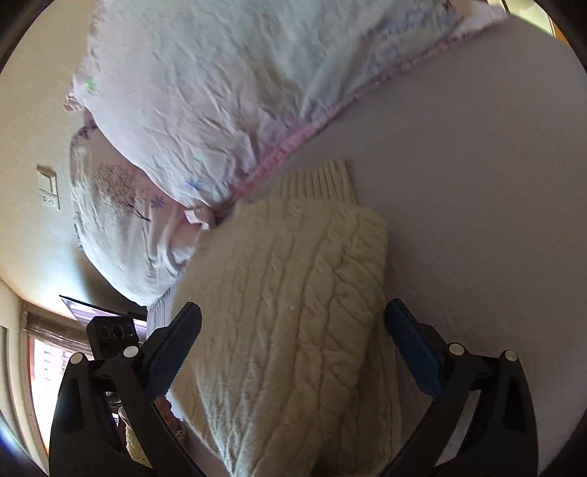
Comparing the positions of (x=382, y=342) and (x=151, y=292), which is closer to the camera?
(x=382, y=342)

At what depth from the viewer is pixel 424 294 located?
0.349ft

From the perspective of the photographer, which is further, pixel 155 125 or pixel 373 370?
pixel 155 125

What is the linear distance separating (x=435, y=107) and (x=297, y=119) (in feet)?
0.387

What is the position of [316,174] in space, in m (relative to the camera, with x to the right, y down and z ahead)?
(0.020, -0.056, 0.189)

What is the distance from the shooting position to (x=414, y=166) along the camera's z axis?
12.6 centimetres

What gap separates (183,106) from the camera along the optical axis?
0.495 feet

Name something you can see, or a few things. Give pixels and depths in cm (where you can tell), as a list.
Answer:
- lavender bed sheet (476, 183): 9.3 cm
- wall switch (50, 186)
- cream cable-knit sweater (293, 294)

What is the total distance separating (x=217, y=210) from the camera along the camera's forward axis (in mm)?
293

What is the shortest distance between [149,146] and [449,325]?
0.288 m

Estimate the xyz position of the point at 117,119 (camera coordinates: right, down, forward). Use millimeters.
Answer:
(-181, -124, 156)

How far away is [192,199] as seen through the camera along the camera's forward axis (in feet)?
0.870

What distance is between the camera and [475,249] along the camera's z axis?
9.0 centimetres

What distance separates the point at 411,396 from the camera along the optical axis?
0.286ft

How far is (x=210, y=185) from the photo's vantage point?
0.243 meters

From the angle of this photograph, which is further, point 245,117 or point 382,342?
point 245,117

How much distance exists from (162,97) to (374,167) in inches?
7.15

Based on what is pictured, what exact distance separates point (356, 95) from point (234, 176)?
0.152 m
